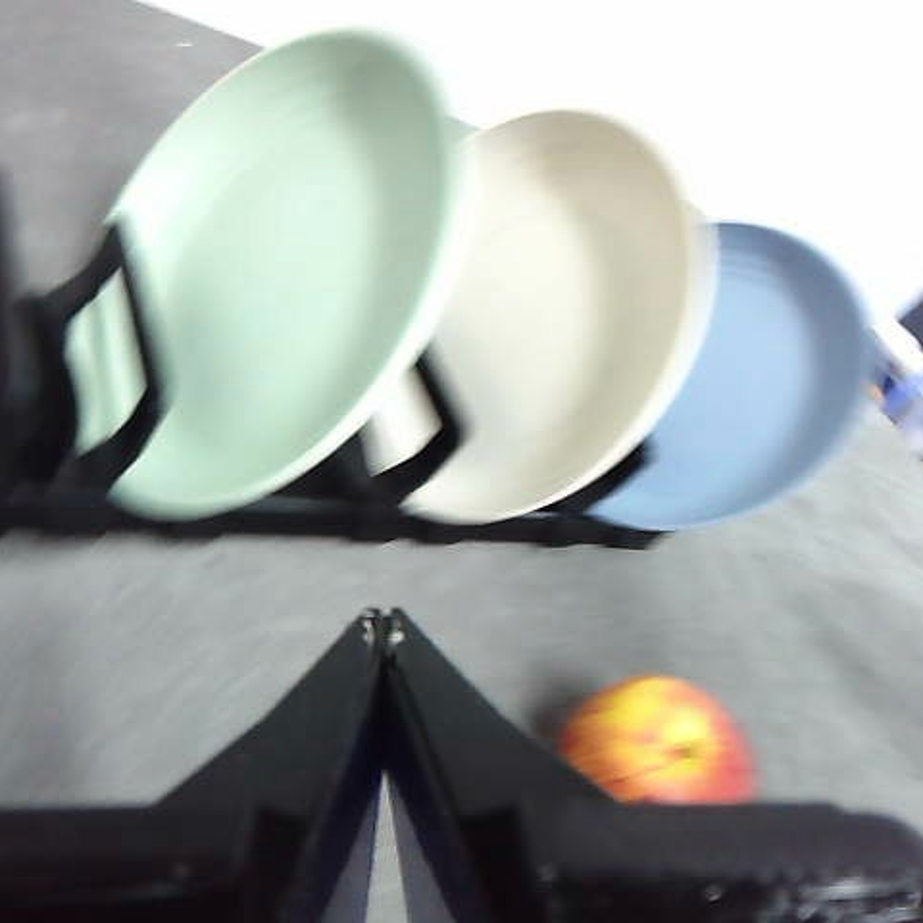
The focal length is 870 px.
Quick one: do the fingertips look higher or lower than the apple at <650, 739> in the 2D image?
higher
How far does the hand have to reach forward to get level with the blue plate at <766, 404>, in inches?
14.1
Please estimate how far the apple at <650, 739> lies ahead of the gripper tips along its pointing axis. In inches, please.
6.9
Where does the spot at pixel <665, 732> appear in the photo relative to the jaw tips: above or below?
below
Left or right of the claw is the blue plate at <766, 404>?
right
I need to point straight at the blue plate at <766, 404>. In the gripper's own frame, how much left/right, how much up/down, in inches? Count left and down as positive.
(-8.5, 2.7)
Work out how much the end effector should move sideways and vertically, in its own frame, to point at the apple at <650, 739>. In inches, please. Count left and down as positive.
(-4.2, 6.1)
